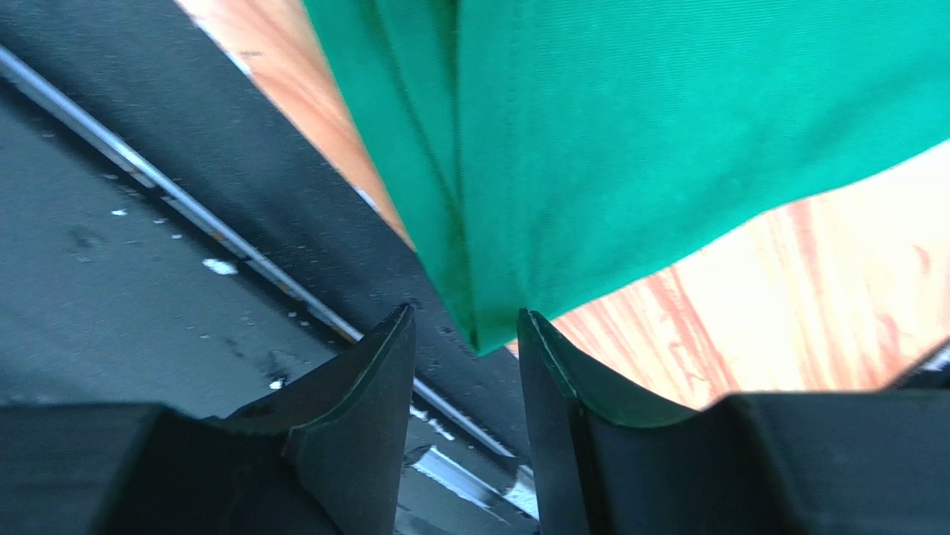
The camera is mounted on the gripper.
**Question:** If the image were rotated by 180 degrees, would the green hem @ (490, 323) lie to the right or left of the black base rail @ (134, 223)?
**Answer:** left

**Question:** Assuming the lens faces south, is the green hem @ (490, 323) east or west of the black base rail @ (134, 223)?
**Answer:** west

